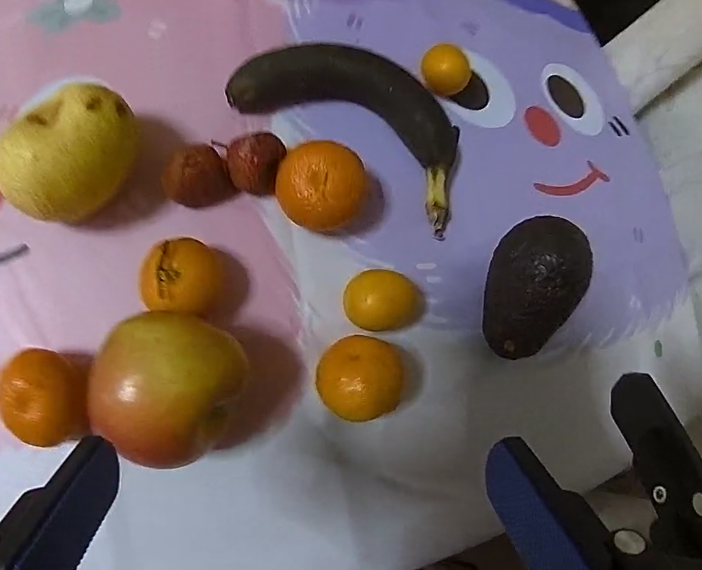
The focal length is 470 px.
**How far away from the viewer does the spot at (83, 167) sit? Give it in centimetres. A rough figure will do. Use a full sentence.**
The spot at (83, 167) sits 17 centimetres from the camera.

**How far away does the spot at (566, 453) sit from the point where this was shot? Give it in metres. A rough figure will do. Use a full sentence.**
The camera is separated from the spot at (566, 453) by 0.26 metres.

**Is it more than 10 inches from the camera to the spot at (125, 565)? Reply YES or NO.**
NO

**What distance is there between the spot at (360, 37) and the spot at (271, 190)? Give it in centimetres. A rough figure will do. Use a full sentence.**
The real-world distance between the spot at (360, 37) and the spot at (271, 190) is approximately 13 centimetres.

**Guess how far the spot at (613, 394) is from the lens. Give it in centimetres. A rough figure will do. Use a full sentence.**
The spot at (613, 394) has a depth from the camera of 12 centimetres.

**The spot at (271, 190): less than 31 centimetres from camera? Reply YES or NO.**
YES

